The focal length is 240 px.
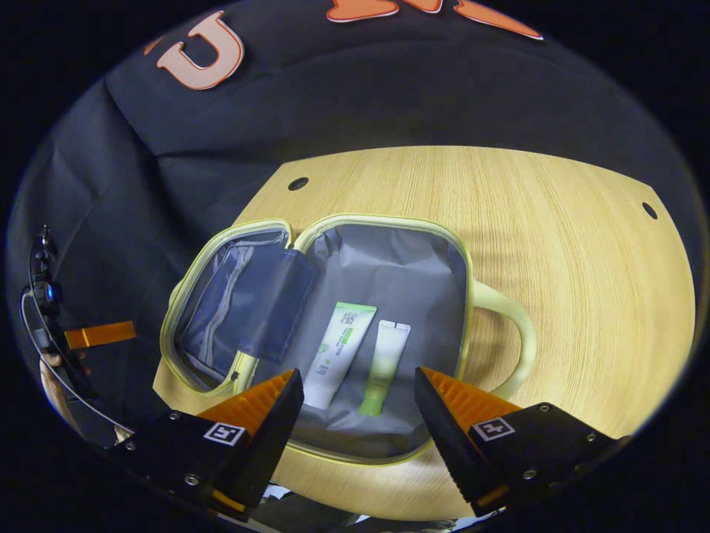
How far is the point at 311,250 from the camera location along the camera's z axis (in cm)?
30.8

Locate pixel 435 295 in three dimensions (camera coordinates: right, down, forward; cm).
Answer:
(9.3, 3.8, 26.0)

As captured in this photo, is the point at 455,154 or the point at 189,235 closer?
the point at 455,154

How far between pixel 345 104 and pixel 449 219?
32.6 cm

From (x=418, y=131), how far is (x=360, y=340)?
17.86 inches

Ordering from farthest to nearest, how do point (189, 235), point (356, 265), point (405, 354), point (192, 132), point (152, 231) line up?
point (189, 235) → point (152, 231) → point (192, 132) → point (356, 265) → point (405, 354)

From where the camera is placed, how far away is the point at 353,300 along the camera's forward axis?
29.0 cm

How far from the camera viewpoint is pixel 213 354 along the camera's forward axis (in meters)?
0.283

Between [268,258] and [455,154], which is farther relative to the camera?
[455,154]

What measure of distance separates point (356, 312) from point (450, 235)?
146 millimetres

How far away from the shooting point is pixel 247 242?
37.3cm

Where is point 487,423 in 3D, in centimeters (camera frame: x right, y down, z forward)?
(5.3, 7.0, 6.3)

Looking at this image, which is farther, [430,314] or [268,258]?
[268,258]

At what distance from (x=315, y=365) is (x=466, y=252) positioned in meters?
0.209

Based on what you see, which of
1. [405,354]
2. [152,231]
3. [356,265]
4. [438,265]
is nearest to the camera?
[405,354]

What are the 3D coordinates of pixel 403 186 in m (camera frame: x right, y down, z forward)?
(0.088, -0.166, 0.404)

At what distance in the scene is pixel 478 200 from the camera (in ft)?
1.101

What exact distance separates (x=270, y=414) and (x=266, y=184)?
621 mm

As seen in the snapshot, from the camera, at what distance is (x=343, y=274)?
31.7 centimetres

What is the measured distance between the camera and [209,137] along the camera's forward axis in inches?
17.22

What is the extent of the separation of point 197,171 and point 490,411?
30.92 inches

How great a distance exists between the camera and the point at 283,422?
93 millimetres

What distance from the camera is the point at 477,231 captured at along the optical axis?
306 millimetres
